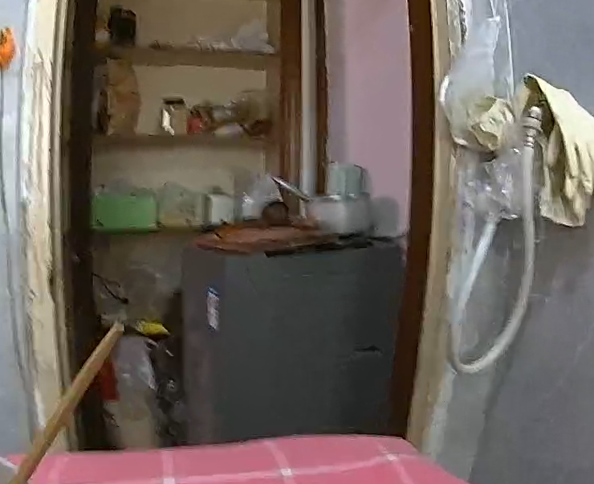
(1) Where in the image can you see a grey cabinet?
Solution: [286, 337]
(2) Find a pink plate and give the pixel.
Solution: I can't spot any pink plate.
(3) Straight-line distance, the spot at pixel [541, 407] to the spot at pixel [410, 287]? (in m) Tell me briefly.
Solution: Roughly 0.359 m.
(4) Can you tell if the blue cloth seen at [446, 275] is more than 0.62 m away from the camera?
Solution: I can't answer that: there isn't a blue cloth in the photo.
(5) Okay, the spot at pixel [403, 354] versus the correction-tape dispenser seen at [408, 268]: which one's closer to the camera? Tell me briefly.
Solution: I'd need a view that shows the correction-tape dispenser, and this one doesn't.
